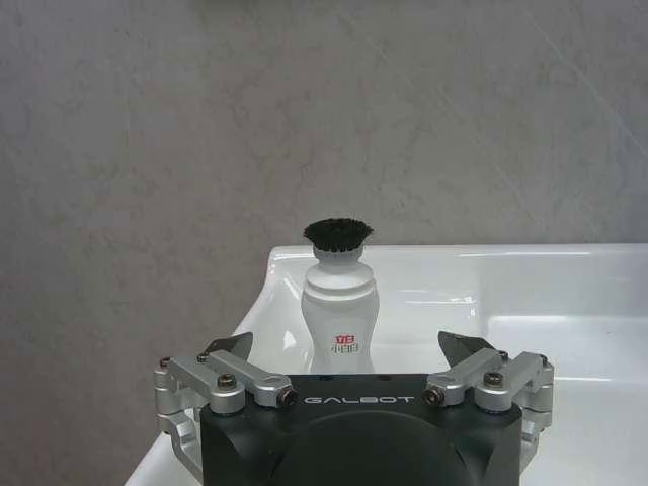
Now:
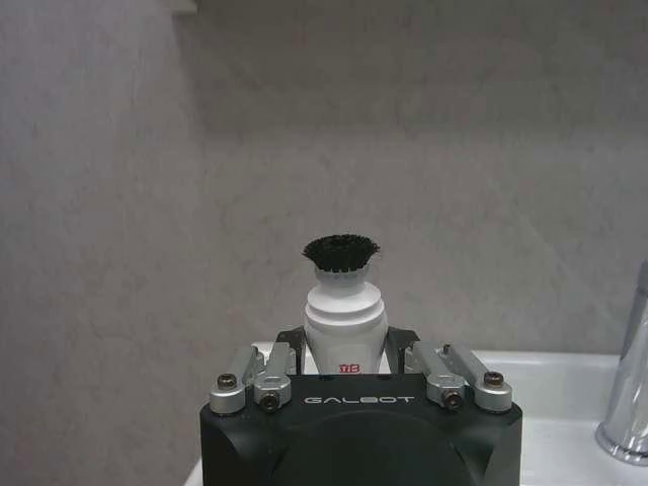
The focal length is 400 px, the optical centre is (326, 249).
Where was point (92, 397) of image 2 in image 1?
[114, 314]
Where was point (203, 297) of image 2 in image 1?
[218, 200]
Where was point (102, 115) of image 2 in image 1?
out of view
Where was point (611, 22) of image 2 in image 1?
out of view
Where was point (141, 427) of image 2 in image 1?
[166, 343]
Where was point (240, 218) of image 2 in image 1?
[253, 105]
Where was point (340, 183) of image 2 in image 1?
[365, 54]
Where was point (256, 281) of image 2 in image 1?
[274, 179]
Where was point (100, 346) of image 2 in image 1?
[117, 260]
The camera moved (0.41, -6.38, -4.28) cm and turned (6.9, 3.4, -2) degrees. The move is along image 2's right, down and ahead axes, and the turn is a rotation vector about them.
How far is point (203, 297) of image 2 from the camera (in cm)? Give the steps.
In image 1: (218, 200)
Lens distortion: small
With the camera's turn undone = (218, 200) rotated by (-6.9, -3.4, 2) degrees = (194, 244)
Shift in y = 244 − 297 = -53 px
Pixels from centre = 244 − 249 = -5 px
Depth = (focal length × move down − pixels from centre × move ahead) / shift = (400 × (-6.38) − (-5) × (-4.28)) / (-53) = (-2552 − 21.4) / (-53) = -2573.4 / (-53) = 48.6 cm
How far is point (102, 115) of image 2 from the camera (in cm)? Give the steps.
In image 1: out of view, so can't triangulate
Depth ≈ 45.0 cm
